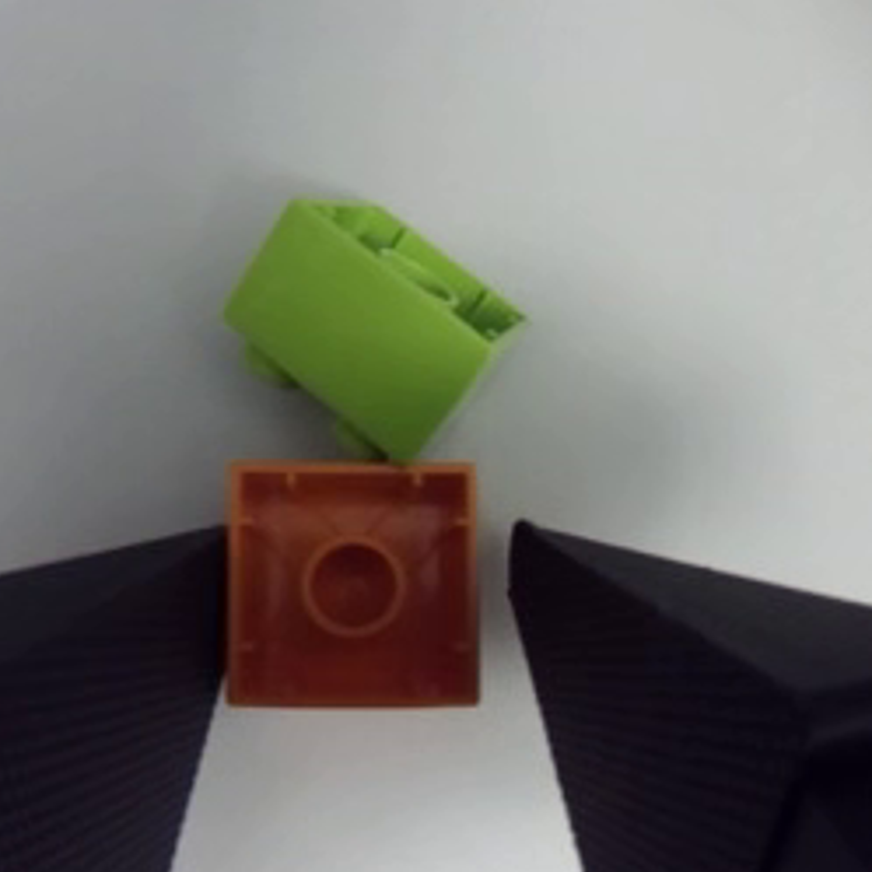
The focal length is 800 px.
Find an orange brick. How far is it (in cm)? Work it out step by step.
Pixel: (355, 534)
Edge pixels: (229, 584), (474, 584)
Size in pixels = 474 - 229 = 245 px
Physical size ≈ 3.5 cm
Depth = focal length · physical size / size in pixels = 800 · 3.5 / 245 = 11.4 cm
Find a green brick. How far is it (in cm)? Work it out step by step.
Pixel: (369, 320)
Edge pixels: (263, 244), (459, 397)
Size in pixels = √((459 - 263)² + (397 - 244)²) = 249 px
Physical size ≈ 3.1 cm
Depth = focal length · physical size / size in pixels = 800 · 3.1 / 249 = 10.0 cm
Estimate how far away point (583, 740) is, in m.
0.09
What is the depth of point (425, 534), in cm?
11.2
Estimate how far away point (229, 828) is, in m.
0.10
